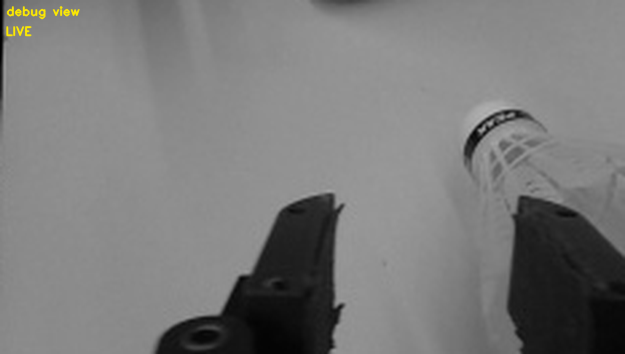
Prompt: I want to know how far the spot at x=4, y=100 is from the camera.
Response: Approx. 292 mm

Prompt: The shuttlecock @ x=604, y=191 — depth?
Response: Approx. 125 mm

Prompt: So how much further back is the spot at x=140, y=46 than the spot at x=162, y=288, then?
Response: Approx. 83 mm

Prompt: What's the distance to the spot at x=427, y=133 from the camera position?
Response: Approx. 207 mm

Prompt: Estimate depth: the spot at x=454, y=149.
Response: Approx. 200 mm

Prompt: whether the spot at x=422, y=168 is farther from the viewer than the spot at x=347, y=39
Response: No

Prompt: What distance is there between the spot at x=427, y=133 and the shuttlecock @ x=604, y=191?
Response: Approx. 88 mm

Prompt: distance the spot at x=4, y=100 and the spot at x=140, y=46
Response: Approx. 71 mm

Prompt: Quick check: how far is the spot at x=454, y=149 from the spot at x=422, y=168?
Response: Approx. 13 mm

